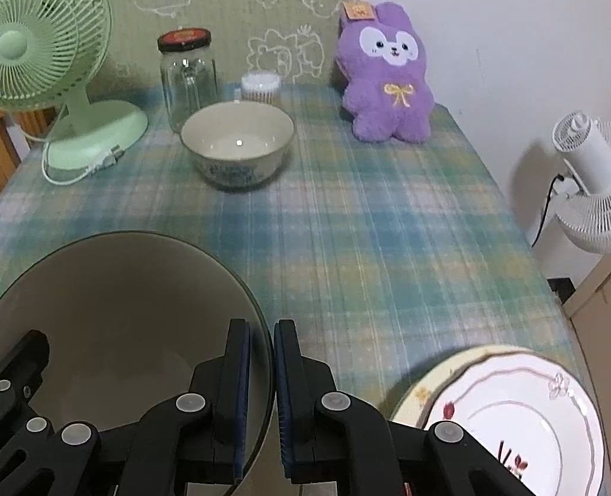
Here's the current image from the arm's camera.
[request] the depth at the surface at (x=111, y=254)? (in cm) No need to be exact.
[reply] About 14 cm.
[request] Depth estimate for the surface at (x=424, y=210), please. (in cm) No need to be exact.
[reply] About 41 cm.
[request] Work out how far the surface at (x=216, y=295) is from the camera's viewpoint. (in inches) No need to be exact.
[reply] About 5 in.
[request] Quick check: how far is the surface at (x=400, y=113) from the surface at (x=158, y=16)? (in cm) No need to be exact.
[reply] About 40 cm.
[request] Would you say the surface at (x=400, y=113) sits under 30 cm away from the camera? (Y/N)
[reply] N.
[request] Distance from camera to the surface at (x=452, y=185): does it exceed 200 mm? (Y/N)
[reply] Y.
